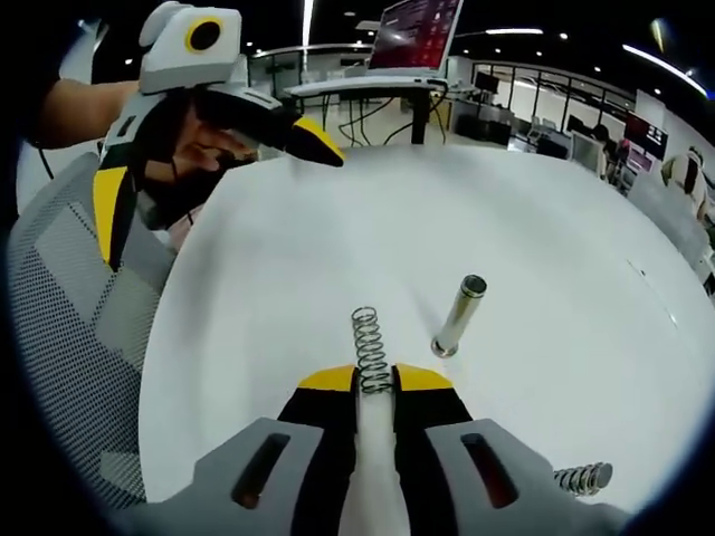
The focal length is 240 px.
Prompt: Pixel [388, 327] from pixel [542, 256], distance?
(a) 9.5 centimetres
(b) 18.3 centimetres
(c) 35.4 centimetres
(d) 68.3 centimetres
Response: (b) 18.3 centimetres

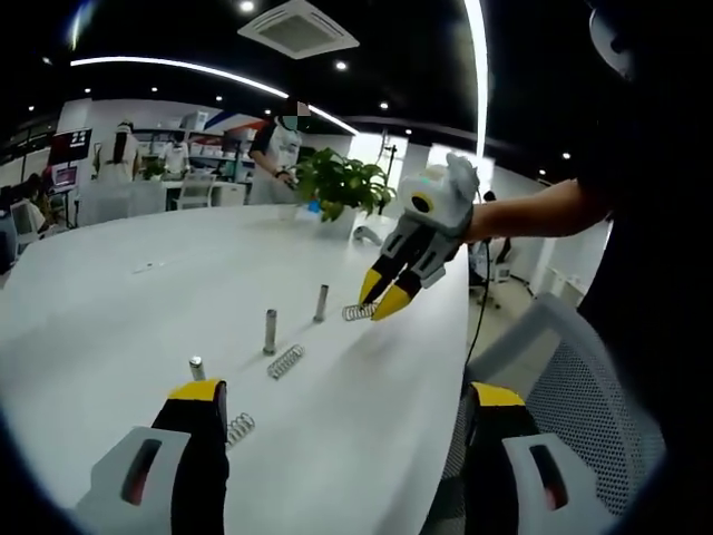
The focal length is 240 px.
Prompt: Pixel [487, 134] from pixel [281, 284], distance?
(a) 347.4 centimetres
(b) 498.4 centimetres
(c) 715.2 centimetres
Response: (b) 498.4 centimetres

